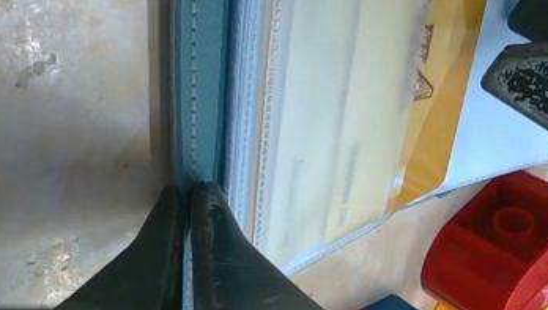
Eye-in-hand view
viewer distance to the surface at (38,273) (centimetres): 14
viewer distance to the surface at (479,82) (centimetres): 20
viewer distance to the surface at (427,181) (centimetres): 21
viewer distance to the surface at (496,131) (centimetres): 22
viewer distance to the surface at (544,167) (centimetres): 30
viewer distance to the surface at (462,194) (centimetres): 25
